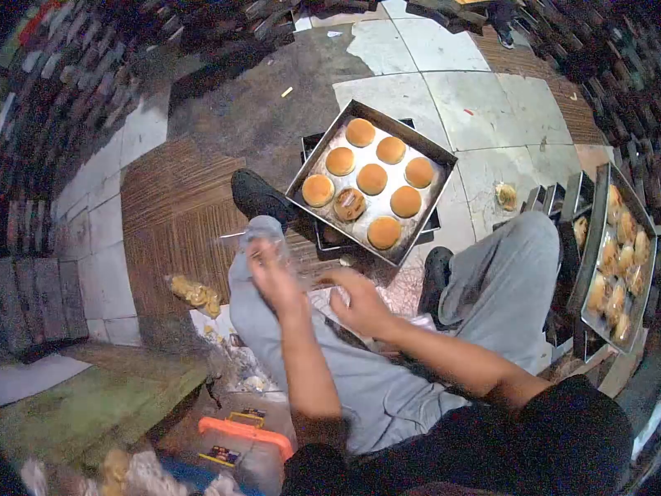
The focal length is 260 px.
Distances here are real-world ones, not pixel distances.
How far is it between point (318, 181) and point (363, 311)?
51.6cm

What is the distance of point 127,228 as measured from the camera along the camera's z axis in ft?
3.176

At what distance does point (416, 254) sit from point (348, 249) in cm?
24.7

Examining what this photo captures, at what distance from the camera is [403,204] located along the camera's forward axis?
31.00 inches

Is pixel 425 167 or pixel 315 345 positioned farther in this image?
pixel 425 167

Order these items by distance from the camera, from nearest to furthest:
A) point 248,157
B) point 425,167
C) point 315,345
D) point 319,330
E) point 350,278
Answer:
point 315,345 < point 350,278 < point 319,330 < point 425,167 < point 248,157

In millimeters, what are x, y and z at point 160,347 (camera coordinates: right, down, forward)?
(-785, 456, 916)

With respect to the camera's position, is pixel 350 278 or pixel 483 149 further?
pixel 483 149

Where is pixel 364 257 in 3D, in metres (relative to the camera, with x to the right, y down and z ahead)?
(0.116, 0.033, 0.854)

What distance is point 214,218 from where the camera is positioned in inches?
36.44

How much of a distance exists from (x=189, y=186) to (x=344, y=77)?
78.6cm

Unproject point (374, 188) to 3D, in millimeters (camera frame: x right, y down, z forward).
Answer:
(141, -194, 802)

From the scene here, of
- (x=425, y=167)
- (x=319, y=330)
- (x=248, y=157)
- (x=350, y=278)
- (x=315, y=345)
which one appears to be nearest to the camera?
(x=315, y=345)

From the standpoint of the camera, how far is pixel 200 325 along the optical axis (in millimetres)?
931

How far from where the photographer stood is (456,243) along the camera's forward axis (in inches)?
32.87

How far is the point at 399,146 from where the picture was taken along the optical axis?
781mm

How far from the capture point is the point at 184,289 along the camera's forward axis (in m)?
0.922

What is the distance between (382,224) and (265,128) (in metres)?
0.602

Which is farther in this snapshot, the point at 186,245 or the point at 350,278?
the point at 186,245

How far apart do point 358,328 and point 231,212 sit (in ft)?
2.370

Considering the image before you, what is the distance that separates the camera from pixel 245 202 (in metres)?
0.903

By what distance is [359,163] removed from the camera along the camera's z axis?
0.809 m

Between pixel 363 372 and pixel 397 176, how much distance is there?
1.996ft
